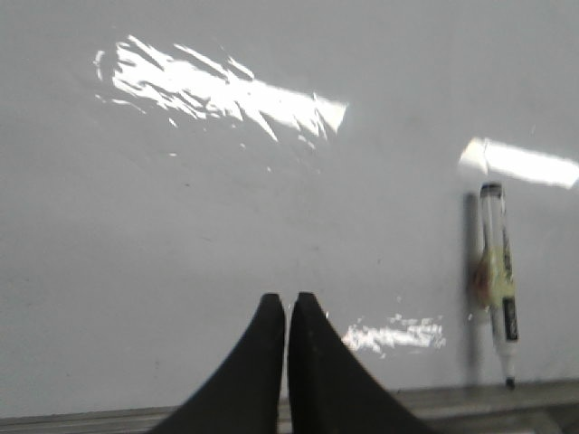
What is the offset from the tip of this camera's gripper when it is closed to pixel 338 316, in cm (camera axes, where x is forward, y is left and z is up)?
(14.0, -2.8, -3.4)

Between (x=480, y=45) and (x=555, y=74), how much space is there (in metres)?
0.09

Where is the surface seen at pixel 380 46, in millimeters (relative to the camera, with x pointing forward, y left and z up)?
(295, -59, 101)

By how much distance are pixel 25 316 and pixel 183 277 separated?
0.07 m

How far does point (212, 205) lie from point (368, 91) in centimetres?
12.9

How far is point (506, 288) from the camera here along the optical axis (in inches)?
11.45

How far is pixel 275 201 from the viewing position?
0.25 meters

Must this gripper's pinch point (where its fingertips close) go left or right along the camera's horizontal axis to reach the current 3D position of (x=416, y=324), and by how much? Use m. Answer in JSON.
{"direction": "right", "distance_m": 0.080}

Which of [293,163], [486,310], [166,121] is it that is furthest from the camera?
[486,310]

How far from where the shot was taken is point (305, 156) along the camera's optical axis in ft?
0.85

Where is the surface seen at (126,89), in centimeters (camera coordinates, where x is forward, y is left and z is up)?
(21.7, 7.9, 5.3)

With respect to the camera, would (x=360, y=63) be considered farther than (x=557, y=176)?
No

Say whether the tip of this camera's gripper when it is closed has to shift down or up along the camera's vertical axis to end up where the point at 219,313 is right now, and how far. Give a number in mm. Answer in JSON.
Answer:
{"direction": "down", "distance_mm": 24}

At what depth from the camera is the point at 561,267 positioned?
35.7cm

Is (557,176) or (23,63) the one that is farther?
(557,176)

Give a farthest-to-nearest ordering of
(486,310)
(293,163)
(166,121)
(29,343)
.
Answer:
(486,310) > (293,163) > (166,121) > (29,343)

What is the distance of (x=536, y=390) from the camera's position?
0.32 meters

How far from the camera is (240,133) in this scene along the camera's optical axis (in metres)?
0.24

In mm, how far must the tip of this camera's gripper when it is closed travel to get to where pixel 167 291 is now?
115

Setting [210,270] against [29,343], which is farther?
[210,270]

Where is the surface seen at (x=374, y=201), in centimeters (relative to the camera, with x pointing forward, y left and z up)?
(27.8, -5.2, -0.1)

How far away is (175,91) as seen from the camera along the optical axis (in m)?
0.23

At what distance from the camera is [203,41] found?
238mm

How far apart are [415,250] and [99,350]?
191mm

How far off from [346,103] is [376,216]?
0.07 meters

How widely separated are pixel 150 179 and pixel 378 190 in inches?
5.47

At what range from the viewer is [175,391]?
0.693 ft
